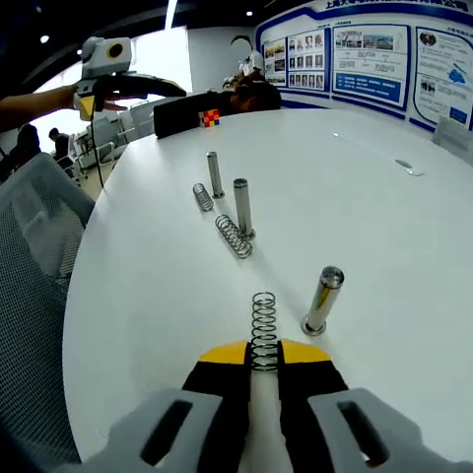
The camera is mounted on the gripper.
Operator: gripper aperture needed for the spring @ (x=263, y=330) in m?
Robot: 0.016
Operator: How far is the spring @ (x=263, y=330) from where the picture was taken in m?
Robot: 0.129
